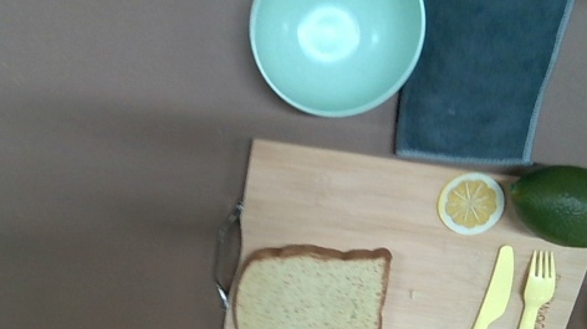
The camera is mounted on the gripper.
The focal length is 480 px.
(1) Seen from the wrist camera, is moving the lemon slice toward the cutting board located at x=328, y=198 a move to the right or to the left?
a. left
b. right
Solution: a
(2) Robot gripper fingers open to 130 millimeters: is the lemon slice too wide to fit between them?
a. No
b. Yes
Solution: a
